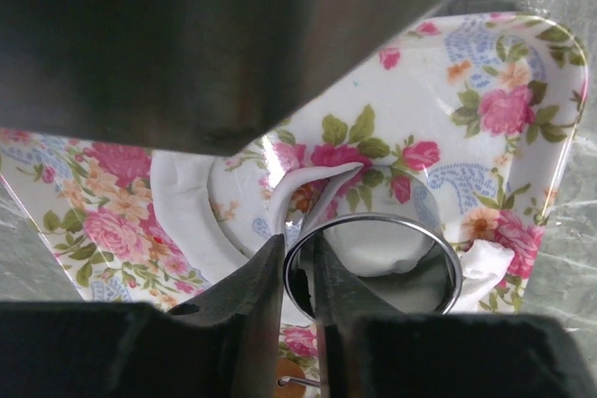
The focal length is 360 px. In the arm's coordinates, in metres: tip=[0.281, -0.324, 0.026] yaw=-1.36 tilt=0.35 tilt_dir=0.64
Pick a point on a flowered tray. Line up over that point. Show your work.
Flowered tray: at (505, 61)
Spot straight below the gripper: (299, 243)
Error right in the image ≈ 0.064 m
Error up in the image ≈ 0.073 m
Image right, in the arm's axes = (cos(yaw), sin(yaw)) = (cos(-1.36), sin(-1.36)) = (0.209, -0.978)
Image up, in the arm's axes = (-sin(yaw), cos(yaw)) = (0.978, 0.209)
Move = error right * image right + error up * image up = 0.064 * (0.209, -0.978) + 0.073 * (0.978, 0.209) = (0.085, -0.047) m
Target = tip + move = (0.281, -0.324) + (0.085, -0.047) = (0.366, -0.371) m
Distance to move = sqrt(0.085^2 + (-0.047)^2) = 0.097 m
Lined up already (within 0.02 m)? 0.097 >= 0.02, so no
